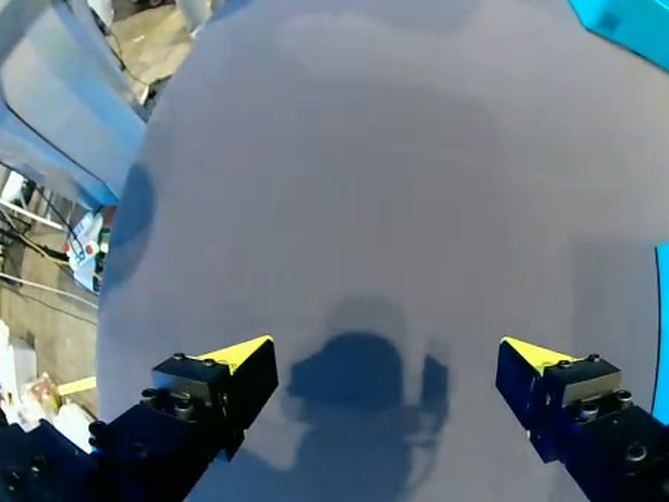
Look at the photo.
<question>The point at (460, 486) vs the point at (335, 58): is the first one nearer the camera? Write 1 for yes and 0 for no.</question>
<answer>1</answer>
<question>which of the point at (172, 27) and the point at (538, 304) does the camera see from farther away</question>
<answer>The point at (172, 27)</answer>
<question>Which is the far one, the point at (406, 355) or the point at (606, 369)?</question>
<answer>The point at (406, 355)</answer>
<question>What's the depth of the point at (392, 133) in this frame?</question>
<answer>28.4 cm</answer>
